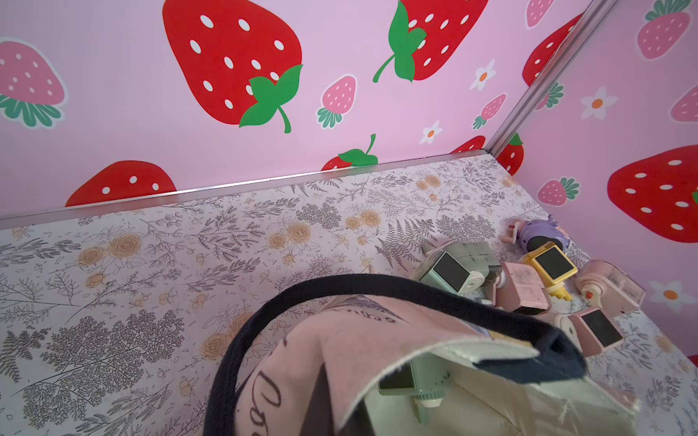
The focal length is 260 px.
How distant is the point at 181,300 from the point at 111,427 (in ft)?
0.437

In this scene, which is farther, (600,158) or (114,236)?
(600,158)

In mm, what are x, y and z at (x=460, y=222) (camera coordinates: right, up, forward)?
(231, -9, 551)

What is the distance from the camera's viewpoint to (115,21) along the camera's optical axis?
0.267 meters

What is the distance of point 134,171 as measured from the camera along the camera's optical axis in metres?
0.387

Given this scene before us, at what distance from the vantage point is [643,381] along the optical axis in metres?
0.427

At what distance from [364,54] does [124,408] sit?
1.748 feet

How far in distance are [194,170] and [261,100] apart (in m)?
0.159

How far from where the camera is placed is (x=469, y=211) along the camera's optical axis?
22.80 inches

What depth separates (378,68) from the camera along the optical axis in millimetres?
445

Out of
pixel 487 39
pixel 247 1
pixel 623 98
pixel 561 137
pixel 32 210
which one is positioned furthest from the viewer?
pixel 561 137

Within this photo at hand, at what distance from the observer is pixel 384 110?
1.676 ft

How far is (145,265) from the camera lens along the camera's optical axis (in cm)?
35.9

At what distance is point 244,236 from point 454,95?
19.66 inches

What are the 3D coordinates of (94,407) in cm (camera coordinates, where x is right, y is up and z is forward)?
(-27.2, -18.9, 26.4)

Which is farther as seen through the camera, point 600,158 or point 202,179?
point 600,158

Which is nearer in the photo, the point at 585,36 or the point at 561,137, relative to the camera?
the point at 585,36

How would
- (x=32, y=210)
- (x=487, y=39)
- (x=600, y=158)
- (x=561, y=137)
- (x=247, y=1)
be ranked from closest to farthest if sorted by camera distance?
(x=247, y=1) < (x=32, y=210) < (x=487, y=39) < (x=600, y=158) < (x=561, y=137)

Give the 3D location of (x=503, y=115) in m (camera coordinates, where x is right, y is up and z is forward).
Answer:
(0.395, 0.247, 0.687)

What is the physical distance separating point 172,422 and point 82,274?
22.1 centimetres

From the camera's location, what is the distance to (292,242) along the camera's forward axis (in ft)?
1.432

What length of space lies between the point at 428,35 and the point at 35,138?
0.562 meters

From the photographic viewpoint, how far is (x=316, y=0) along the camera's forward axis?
337 mm
